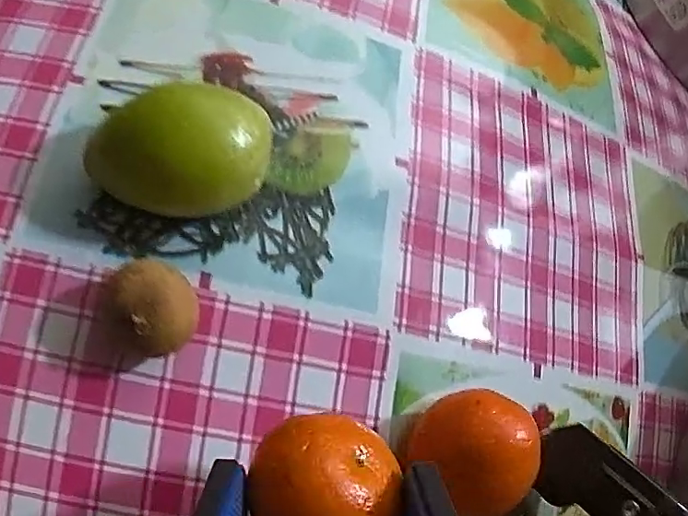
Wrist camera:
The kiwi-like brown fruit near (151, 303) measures 2 centimetres across.
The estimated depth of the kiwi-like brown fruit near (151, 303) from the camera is 14 centimetres.
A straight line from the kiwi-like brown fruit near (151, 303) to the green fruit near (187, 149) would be 4 centimetres long.
